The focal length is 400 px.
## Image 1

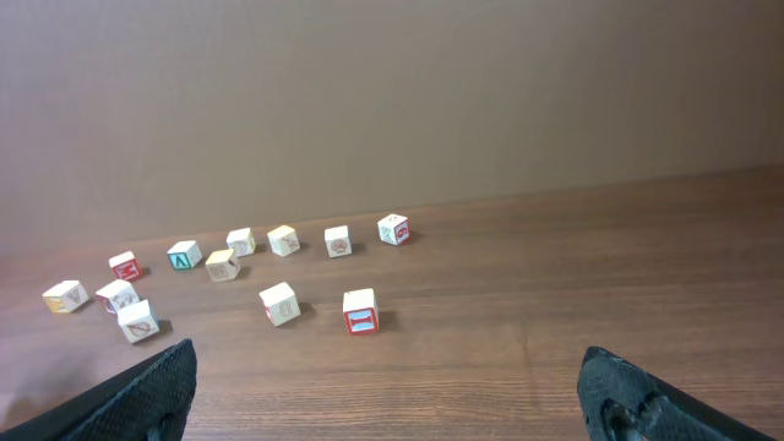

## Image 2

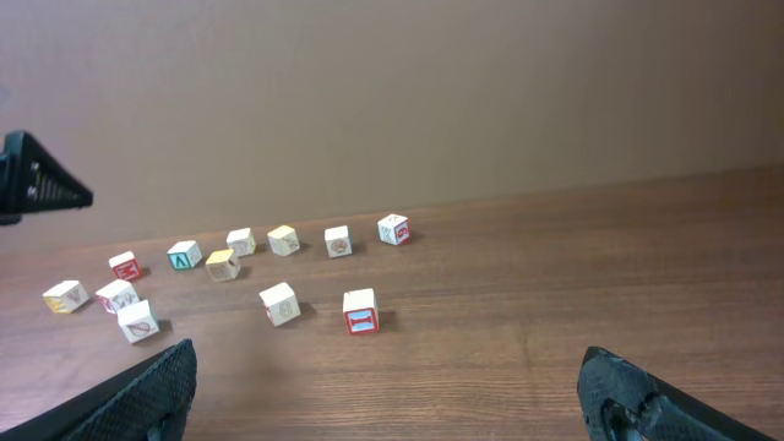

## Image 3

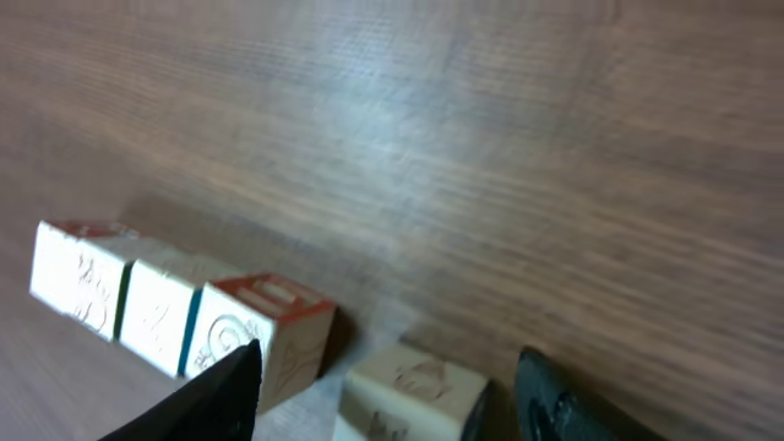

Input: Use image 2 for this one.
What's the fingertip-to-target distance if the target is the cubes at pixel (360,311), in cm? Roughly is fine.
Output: The fingertips are 29 centimeters from the cubes at pixel (360,311).
